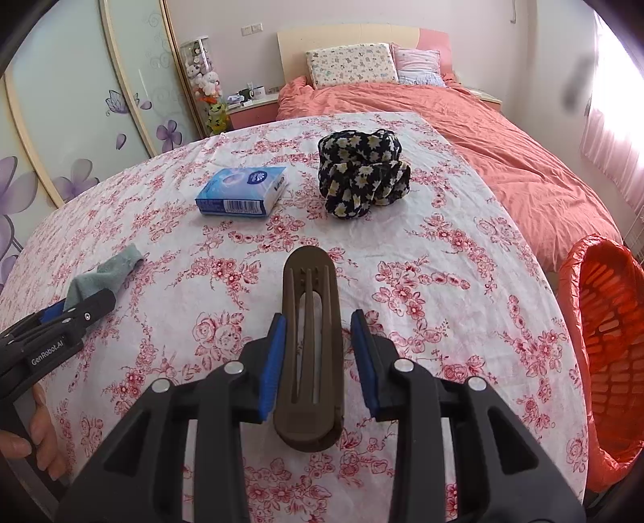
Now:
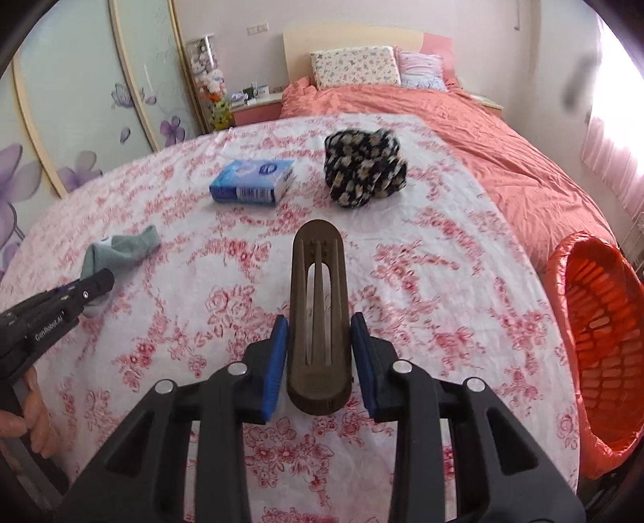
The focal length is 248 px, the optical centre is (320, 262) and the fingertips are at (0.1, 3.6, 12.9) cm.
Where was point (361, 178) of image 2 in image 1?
[359, 186]
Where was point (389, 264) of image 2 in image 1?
[393, 286]
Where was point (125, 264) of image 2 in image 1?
[113, 286]
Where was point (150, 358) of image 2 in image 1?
[139, 389]
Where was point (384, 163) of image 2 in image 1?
[384, 169]
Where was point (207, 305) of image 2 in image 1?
[194, 334]
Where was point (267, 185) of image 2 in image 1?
[256, 196]
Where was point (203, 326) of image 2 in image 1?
[190, 357]
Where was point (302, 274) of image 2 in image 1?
[292, 306]
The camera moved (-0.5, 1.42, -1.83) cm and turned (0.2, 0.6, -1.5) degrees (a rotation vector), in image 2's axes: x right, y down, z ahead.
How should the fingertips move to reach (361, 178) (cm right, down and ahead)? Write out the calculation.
In image 1: (359, 186)
Lens distortion: too large to triangulate
Estimated depth ≈ 17.9 cm
Right of the camera ≈ 3.1 cm
Down from the camera ≈ -6.4 cm
Offset = (right, down, depth) − fingertips = (3.1, -6.4, 17.9) − (0.1, 3.6, 12.9) = (3.0, -10.0, 5.0) cm
Between the fingers? no
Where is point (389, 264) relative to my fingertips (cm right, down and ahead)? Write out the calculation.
In image 1: (393, 286)
Lens distortion: small
Corrected for the turn = (393, 286) rotated by (-0.2, -0.6, 1.5) degrees = (390, 289)
Disparity in y = 289 − 264 = 25 px
Pixels from centre = 289 − 262 = 27 px
Depth = (focal length × move down − pixels from centre × move ahead) / disparity = (248 × 1.42 − 27 × (-1.83)) / 25 = (352.16 − (-49.41)) / 25 = 401.57 / 25 = 16.1 cm
Right of the camera ≈ 4.6 cm
Down from the camera ≈ 0.1 cm
Offset = (right, down, depth) − fingertips = (4.6, 0.1, 16.1) − (0.1, 3.6, 12.9) = (4.5, -3.5, 3.2) cm
Between the fingers? no
